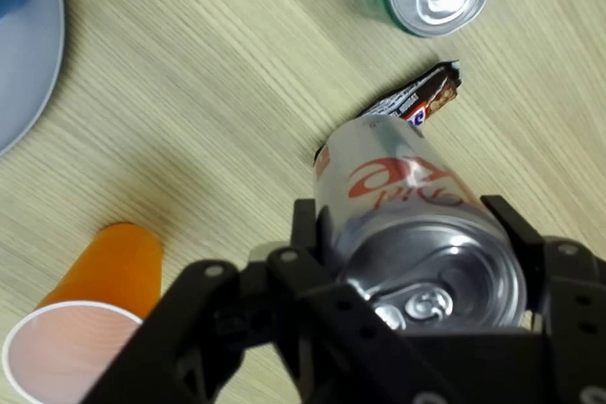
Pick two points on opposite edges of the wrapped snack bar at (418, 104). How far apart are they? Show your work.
Actual size ≈ 3.0 cm
Endpoints: (406, 84), (427, 118)
Size in the image = √((427 − 406)² + (118 − 84)²) = 40 px
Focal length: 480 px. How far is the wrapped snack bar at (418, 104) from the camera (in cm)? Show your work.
Depth = focal length × actual size ÷ size in the image = 480 × 3.0 ÷ 40 = 36.0 cm
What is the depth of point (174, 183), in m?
0.38
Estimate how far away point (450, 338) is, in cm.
9.7
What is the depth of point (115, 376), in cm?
8.5
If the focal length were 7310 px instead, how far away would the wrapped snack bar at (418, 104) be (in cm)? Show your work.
Depth = focal length × actual size ÷ size in the image = 7310 × 3.0 ÷ 40 = 548.2 cm
